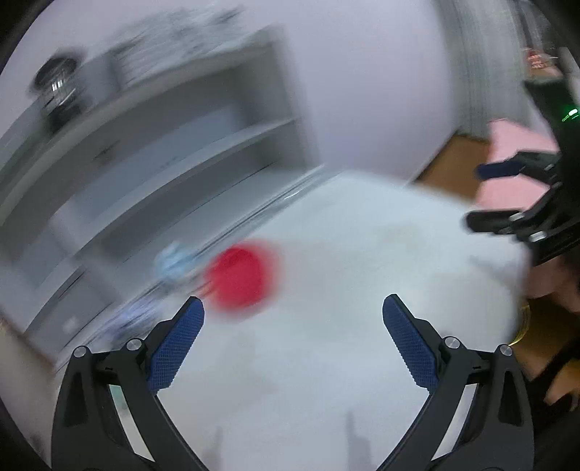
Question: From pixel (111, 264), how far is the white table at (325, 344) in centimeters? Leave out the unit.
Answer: 42.0

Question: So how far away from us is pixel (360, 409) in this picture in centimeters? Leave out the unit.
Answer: 13.8

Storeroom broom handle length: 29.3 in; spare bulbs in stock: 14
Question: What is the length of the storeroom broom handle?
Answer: 29.3 in

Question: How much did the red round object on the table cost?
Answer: I can't tell its price from the photo.

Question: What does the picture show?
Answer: Your two blue-tipped fingers are over a glossy white table with a red round object and some clutter on it, with grey shelving on the left and part of another black device on the right.

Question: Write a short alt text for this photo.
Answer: A blurry view past blue-tipped gripper fingers of a white tabletop with a red round object and shelves along one side.

